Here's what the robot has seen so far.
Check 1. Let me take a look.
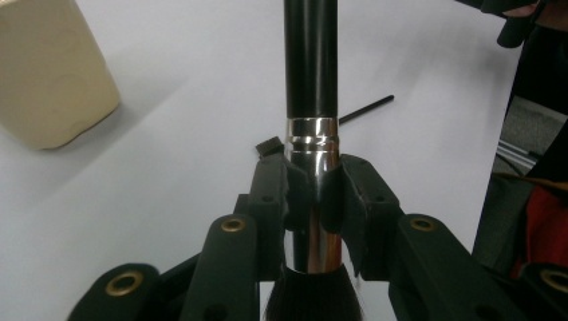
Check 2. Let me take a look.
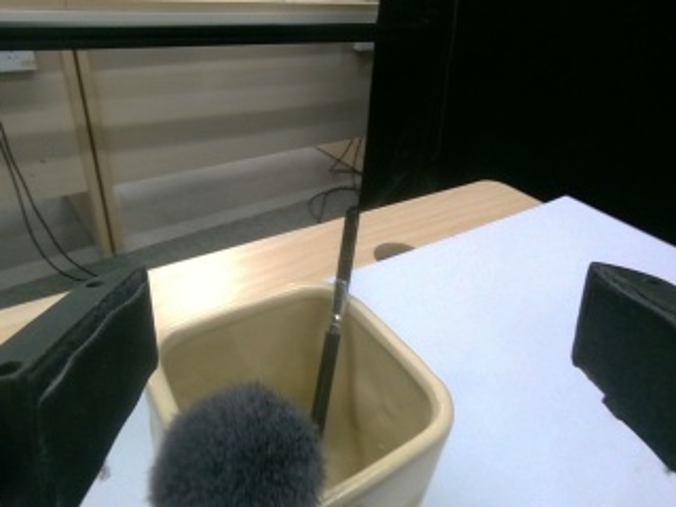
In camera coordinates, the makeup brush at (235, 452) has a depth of 8.1 centimeters.
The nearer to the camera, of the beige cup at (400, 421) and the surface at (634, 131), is the beige cup at (400, 421).
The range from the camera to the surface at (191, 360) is 16.1 centimeters.
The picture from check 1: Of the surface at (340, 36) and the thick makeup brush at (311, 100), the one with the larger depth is the surface at (340, 36).
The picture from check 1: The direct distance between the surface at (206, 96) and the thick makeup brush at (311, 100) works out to 22.3 centimeters.
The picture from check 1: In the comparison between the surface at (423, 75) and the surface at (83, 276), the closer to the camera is the surface at (83, 276).
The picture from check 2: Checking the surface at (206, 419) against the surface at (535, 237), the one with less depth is the surface at (206, 419).
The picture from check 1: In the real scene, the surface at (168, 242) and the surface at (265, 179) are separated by 14.8 centimeters, point to point.
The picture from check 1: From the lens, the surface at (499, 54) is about 38.0 centimeters away.
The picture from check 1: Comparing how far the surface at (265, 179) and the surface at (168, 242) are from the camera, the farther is the surface at (168, 242).
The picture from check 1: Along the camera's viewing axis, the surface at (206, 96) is 28.2 centimeters out.
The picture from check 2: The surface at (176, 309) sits 34.5 centimeters from the camera.
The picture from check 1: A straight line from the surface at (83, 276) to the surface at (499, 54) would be 50.3 centimeters long.
